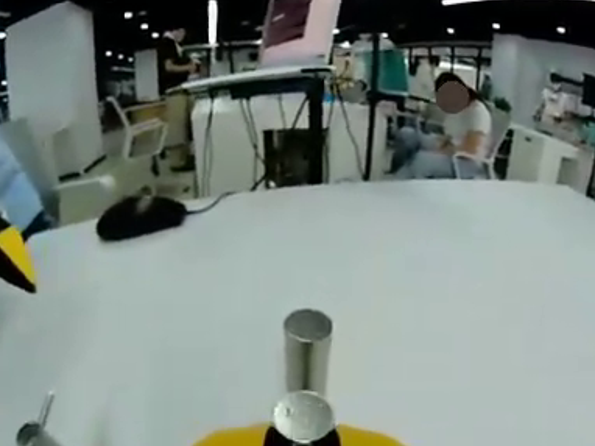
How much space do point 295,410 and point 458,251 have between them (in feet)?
0.924

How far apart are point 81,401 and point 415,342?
0.219 metres

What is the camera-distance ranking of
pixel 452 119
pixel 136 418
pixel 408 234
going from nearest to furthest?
pixel 136 418
pixel 408 234
pixel 452 119

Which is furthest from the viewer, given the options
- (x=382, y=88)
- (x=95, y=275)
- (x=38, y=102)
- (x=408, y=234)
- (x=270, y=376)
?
(x=38, y=102)

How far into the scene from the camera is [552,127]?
3156mm

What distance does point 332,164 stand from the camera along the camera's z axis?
1.968m

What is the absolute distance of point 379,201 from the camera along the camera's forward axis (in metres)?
0.435

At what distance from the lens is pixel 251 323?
0.713 ft

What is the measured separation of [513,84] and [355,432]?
5.639 metres

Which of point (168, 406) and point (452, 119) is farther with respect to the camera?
point (452, 119)

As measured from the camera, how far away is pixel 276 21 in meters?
0.677

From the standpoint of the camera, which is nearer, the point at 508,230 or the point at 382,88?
the point at 508,230

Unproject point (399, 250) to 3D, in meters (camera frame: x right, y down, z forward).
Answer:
(0.101, 0.025, 0.315)

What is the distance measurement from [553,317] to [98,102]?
5523mm

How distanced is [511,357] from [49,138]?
4.195 metres

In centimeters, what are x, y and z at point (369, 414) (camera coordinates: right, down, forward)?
(3.9, 9.9, 15.0)

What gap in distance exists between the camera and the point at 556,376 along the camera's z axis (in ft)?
0.521

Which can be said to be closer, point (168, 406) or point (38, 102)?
point (168, 406)

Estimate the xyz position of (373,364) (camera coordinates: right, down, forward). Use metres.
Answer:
(0.047, 0.084, 0.184)

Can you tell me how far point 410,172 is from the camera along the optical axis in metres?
1.812

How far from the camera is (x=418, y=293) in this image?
0.820 ft

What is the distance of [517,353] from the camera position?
183mm

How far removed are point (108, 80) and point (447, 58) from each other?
5336 mm
